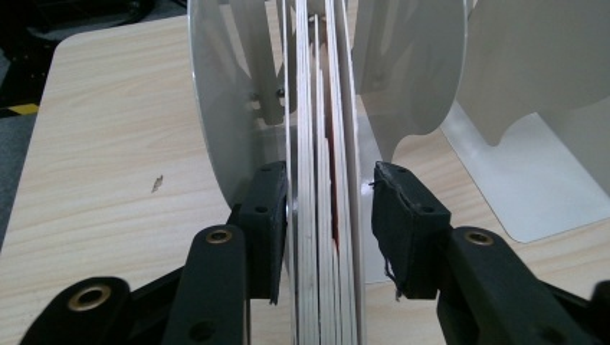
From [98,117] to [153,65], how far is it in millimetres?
75

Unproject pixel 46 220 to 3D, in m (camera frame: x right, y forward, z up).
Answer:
(-0.195, 0.233, -0.036)

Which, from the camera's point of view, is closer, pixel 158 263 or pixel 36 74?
pixel 158 263

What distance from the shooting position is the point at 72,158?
26.1cm

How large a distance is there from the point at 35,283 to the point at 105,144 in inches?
4.56

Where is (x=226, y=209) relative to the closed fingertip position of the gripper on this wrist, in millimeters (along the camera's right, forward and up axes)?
(-68, 119, -20)

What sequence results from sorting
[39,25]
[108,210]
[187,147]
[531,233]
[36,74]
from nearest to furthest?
[531,233] → [108,210] → [187,147] → [36,74] → [39,25]

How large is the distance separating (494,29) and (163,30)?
32.0 centimetres

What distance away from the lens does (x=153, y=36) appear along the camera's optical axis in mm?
339

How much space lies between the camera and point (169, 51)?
12.85 inches

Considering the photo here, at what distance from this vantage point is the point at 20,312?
0.660 feet

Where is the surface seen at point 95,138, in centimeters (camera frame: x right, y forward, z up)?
(-18.3, 27.1, 3.0)

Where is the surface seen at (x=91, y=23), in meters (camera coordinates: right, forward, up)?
(-0.919, 1.331, 0.642)

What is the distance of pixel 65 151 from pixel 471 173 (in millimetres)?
335

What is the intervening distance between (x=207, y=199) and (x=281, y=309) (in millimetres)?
98

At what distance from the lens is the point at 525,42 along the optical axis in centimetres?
18.1

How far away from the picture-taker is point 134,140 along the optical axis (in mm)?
269

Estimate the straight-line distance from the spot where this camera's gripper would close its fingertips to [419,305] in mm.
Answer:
127

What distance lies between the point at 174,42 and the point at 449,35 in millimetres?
302

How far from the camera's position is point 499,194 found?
231mm

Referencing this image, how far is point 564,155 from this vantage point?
0.803 feet

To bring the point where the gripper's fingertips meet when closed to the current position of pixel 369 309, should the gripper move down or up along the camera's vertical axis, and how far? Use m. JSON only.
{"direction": "down", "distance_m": 0.078}

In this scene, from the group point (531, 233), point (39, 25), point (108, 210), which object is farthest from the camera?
point (39, 25)

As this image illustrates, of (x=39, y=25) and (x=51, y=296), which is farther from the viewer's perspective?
(x=39, y=25)

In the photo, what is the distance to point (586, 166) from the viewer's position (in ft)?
0.77

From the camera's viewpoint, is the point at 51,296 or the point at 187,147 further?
the point at 187,147

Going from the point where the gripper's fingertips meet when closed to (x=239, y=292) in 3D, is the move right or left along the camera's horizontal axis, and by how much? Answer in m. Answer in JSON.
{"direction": "left", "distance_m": 0.021}
